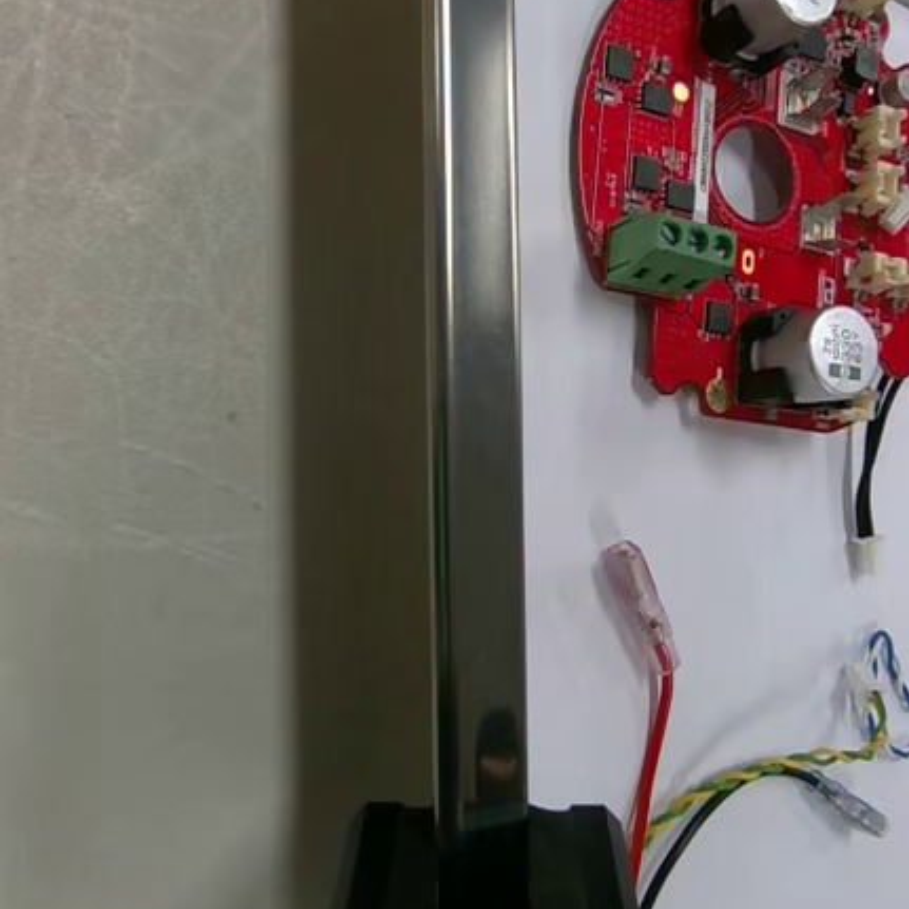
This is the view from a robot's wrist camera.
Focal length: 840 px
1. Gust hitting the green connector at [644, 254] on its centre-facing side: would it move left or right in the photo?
right
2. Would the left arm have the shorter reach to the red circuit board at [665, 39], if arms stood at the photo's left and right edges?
no
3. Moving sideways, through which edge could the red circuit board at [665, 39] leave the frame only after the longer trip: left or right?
left
